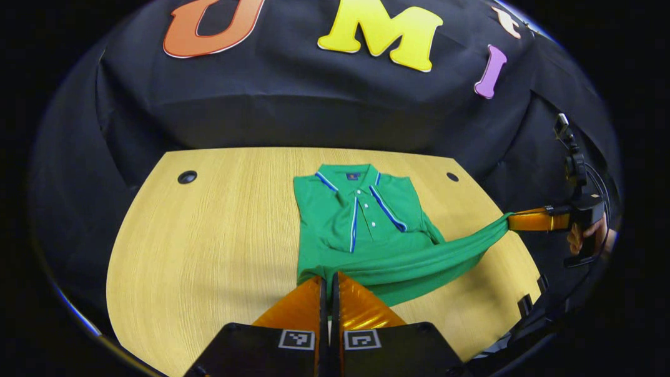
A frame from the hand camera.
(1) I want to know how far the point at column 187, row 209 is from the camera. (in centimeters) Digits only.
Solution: 32.7
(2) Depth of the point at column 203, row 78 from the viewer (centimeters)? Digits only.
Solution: 34.4
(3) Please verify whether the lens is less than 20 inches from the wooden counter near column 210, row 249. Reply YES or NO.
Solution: YES
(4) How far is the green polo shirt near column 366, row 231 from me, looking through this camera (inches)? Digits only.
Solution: 14.4
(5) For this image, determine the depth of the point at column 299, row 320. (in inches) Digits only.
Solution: 3.1
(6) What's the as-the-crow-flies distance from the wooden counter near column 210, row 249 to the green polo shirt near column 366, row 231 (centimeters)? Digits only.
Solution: 28.3
